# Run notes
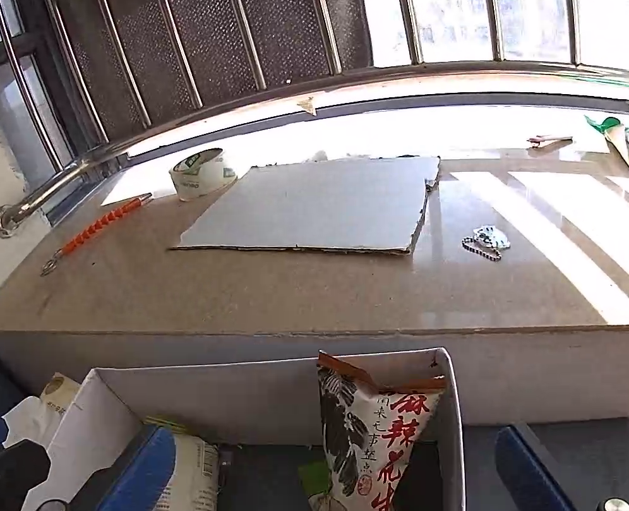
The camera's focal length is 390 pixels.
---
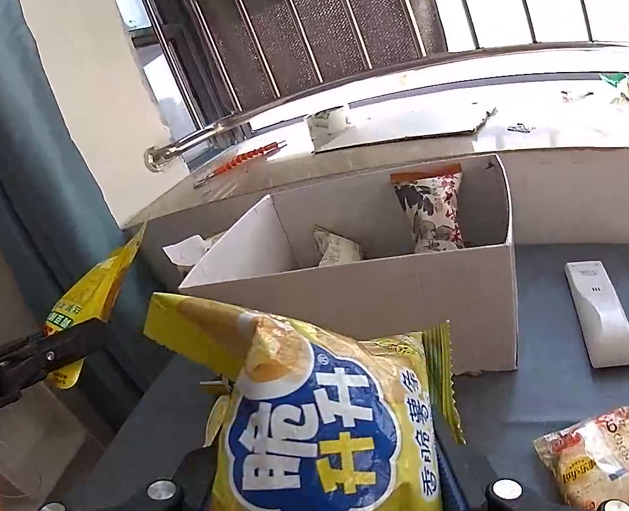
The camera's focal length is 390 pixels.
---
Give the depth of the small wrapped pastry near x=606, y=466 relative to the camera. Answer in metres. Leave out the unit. 0.160
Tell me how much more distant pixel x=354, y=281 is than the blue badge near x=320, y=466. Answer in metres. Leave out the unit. 0.213
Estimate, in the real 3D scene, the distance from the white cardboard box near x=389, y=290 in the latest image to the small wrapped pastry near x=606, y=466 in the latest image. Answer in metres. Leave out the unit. 0.196
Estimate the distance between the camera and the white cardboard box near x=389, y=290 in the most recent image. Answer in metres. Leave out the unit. 0.277
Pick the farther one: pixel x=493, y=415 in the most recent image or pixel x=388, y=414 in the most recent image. pixel x=493, y=415 in the most recent image
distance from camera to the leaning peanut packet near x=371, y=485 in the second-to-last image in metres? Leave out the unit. 0.188
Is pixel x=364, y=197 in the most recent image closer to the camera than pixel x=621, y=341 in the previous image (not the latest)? no
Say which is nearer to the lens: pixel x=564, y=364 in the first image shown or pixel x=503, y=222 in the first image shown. pixel x=564, y=364 in the first image shown
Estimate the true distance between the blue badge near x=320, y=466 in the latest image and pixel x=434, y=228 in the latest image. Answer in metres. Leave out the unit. 0.324
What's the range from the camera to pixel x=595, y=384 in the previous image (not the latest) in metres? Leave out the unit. 0.229
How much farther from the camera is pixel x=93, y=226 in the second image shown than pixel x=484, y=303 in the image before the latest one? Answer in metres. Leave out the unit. 0.387
